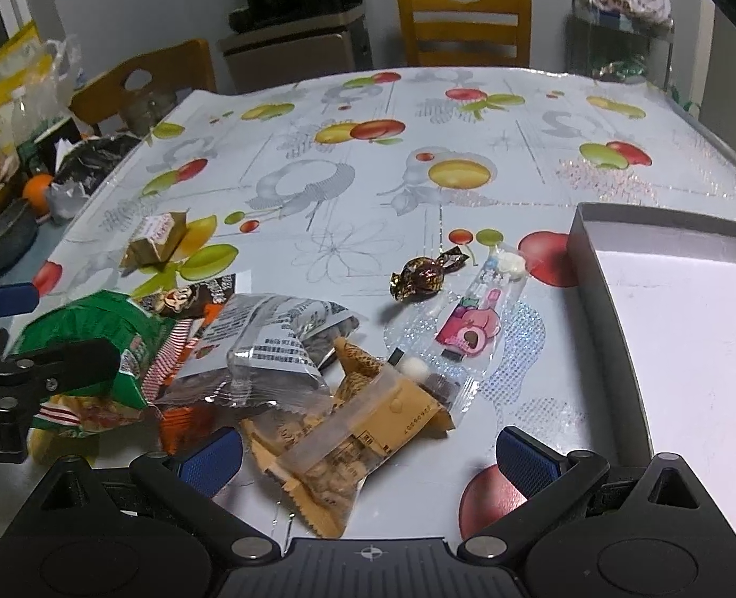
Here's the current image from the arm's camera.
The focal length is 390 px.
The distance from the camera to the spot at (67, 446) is 19.3 cm.
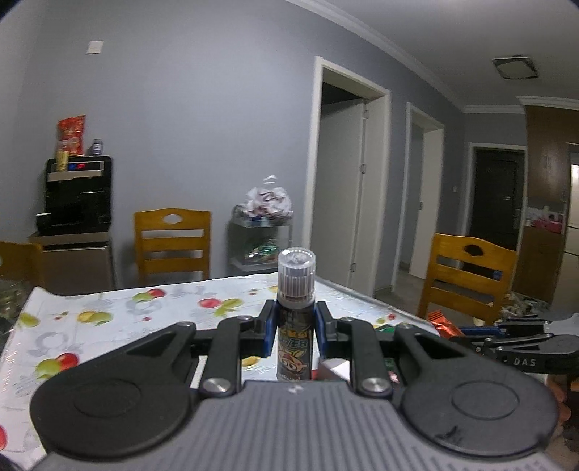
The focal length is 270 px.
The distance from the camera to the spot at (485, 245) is 96.7 cm.
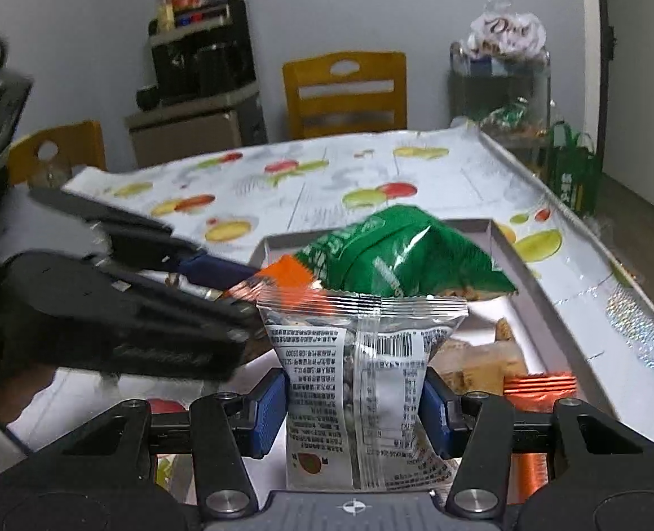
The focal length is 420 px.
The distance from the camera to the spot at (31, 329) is 10.2 cm.
